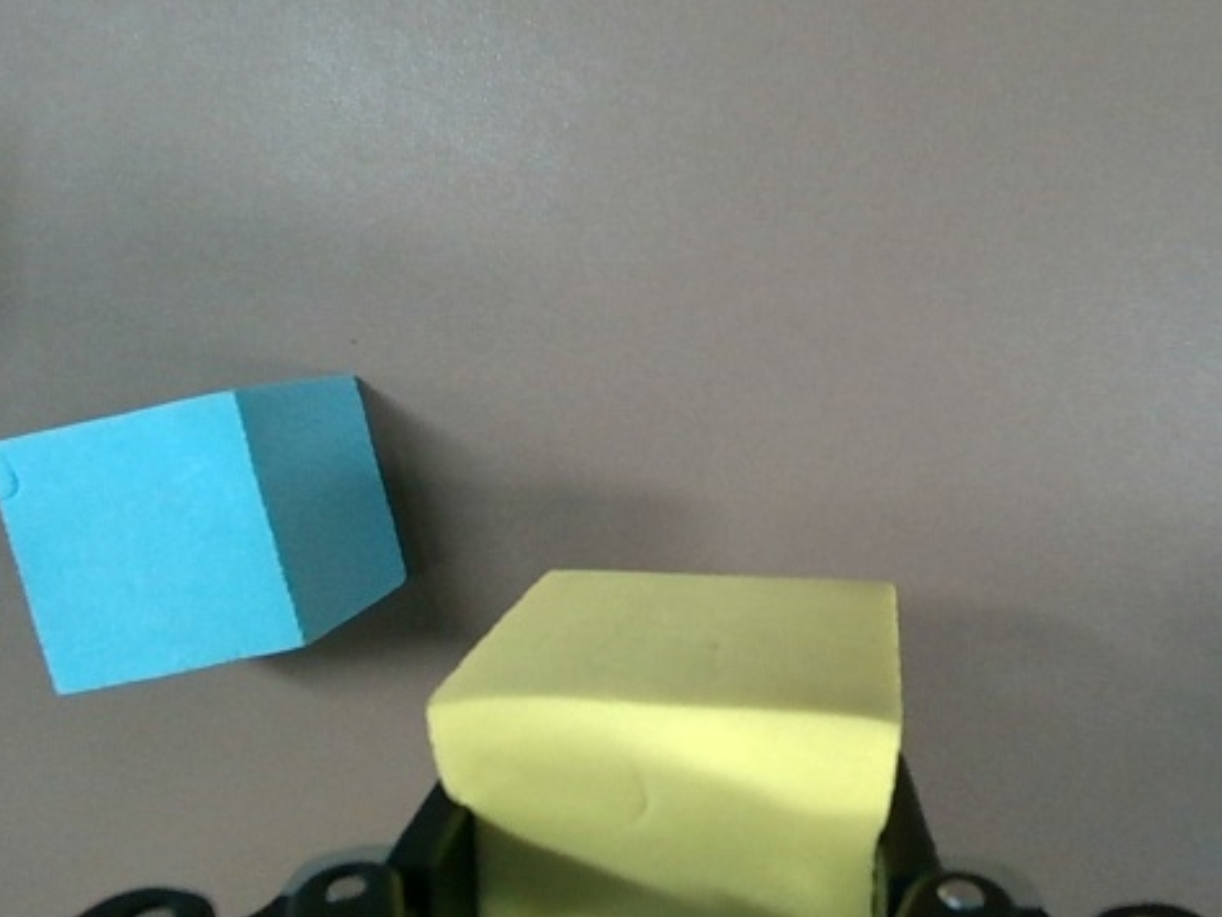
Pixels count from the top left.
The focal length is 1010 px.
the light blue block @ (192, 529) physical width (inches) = 2
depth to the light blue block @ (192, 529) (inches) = 9
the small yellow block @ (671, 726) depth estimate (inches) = 5
